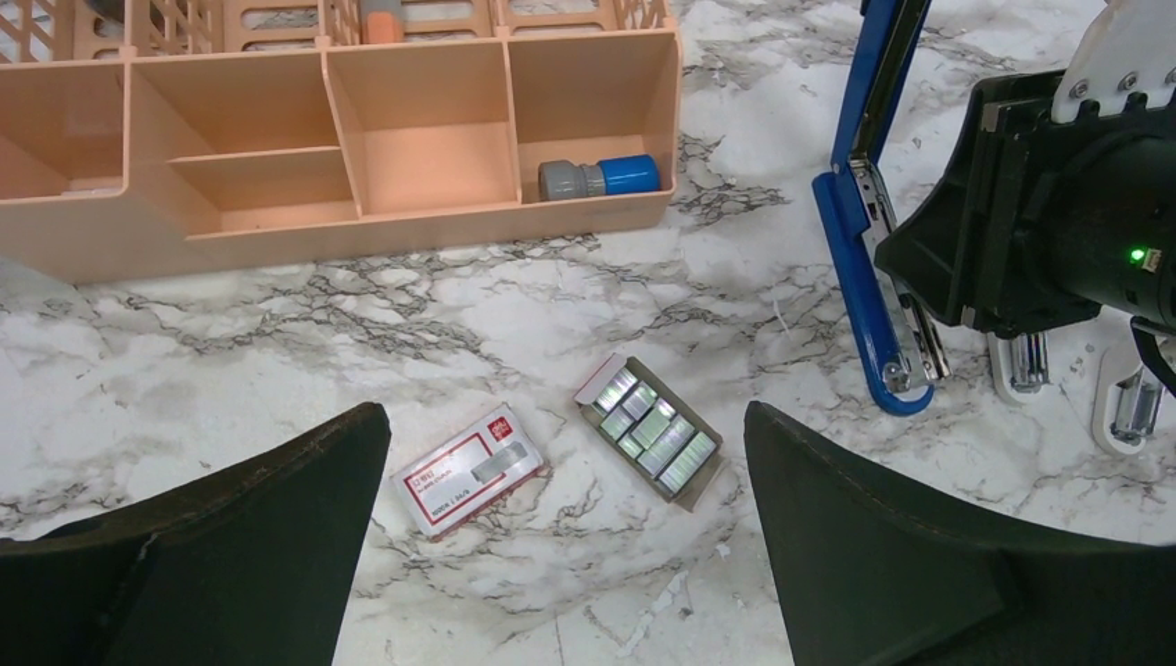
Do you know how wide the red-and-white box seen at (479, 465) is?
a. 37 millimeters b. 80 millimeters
a

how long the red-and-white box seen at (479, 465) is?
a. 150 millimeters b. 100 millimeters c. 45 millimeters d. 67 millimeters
d

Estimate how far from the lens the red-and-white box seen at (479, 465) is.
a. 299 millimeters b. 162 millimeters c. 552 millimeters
a

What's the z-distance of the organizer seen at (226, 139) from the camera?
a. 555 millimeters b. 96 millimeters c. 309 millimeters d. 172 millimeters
c

